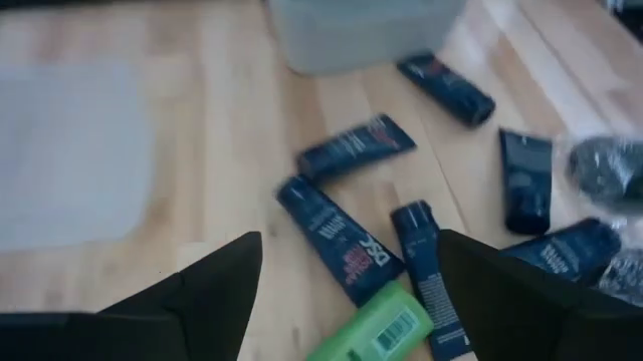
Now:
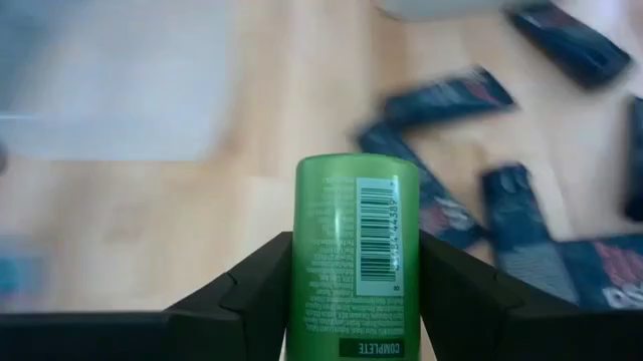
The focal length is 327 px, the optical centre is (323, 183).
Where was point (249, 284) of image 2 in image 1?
on the gripper
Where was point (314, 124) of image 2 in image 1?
[239, 185]
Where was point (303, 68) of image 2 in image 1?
[222, 130]
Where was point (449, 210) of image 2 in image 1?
[373, 250]
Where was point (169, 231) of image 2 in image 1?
hidden
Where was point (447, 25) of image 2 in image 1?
[349, 78]
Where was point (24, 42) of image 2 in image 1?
out of view
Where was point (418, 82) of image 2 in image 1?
[330, 133]
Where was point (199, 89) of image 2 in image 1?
[116, 162]
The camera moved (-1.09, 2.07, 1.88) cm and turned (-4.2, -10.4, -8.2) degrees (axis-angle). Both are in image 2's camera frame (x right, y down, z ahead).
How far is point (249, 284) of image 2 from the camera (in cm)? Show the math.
Same point in image 1: it moves with the camera, so can't triangulate
Depth: about 6.8 cm
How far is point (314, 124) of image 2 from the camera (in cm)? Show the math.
Same point in image 1: (239, 185)
Lens distortion: small
With the camera's turn undone = (239, 185) rotated by (4.2, 10.4, 8.2) degrees = (302, 154)
Disparity in y = 154 - 124 = 30 px
Pixels from centre = 154 - 183 = -29 px
Depth = (focal length * move down - pixels from centre * move ahead) / disparity = (327 * 2.07 - (-29) * 1.88) / 30 = (676.89 - (-54.52)) / 30 = 731.41 / 30 = 24.4 cm
